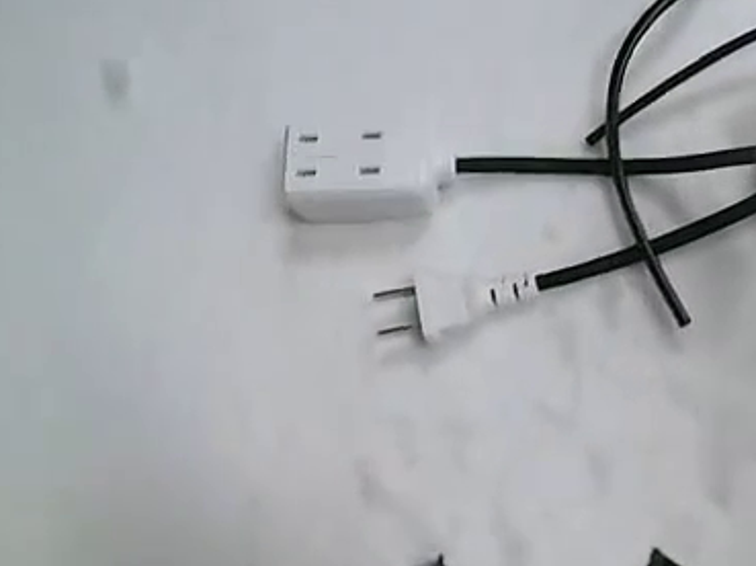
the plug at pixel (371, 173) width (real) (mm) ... 30
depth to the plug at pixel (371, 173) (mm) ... 296
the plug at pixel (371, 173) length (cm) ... 5
